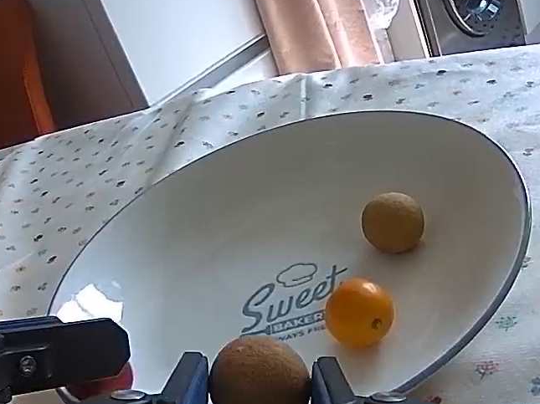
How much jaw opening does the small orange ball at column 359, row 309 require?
approximately 2.4 cm
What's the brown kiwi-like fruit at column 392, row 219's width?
approximately 2.7 cm
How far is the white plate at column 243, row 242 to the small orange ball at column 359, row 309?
approximately 10.6 cm
